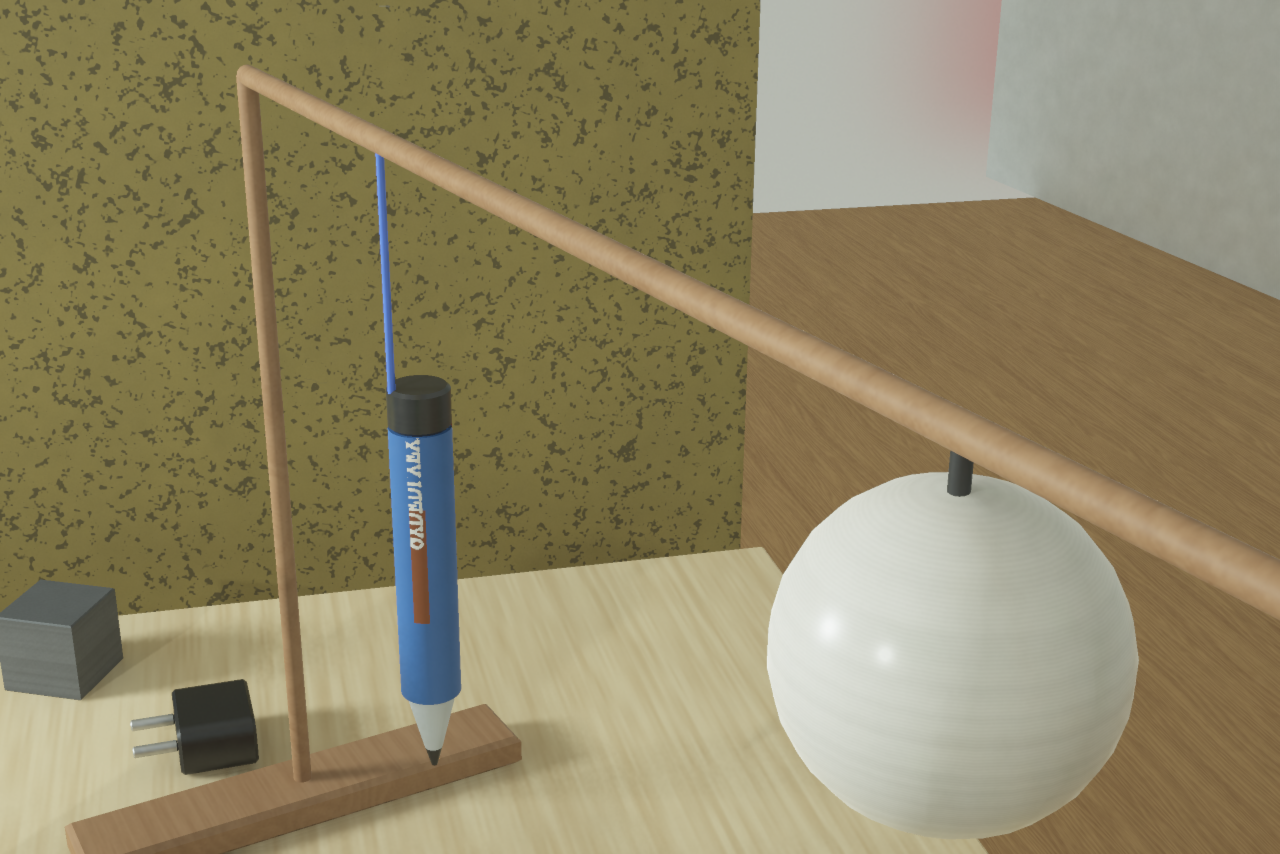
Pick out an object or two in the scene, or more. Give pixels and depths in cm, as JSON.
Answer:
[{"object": "ball", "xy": [952, 656], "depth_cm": 22.0}, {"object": "charger", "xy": [206, 728], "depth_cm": 60.1}]

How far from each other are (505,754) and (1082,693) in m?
0.411

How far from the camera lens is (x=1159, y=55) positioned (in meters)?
4.657

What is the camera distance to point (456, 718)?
623 mm

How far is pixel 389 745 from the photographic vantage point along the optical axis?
0.605 meters

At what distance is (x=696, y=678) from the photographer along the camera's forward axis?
0.675m

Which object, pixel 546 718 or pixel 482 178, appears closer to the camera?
pixel 482 178

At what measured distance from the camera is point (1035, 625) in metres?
0.222

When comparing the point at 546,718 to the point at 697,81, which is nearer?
the point at 546,718

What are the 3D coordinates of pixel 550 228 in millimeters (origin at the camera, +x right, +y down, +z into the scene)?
(-18, -40, 328)

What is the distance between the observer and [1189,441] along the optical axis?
11.147 feet

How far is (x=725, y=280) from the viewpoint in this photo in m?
0.807

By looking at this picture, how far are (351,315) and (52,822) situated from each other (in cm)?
27.8

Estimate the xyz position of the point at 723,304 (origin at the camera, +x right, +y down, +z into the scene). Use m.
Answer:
(0.014, -0.021, 0.278)

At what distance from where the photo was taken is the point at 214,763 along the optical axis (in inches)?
23.79

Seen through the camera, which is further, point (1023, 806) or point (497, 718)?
point (497, 718)

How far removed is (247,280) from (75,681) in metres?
0.200

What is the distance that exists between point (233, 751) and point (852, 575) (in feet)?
1.404
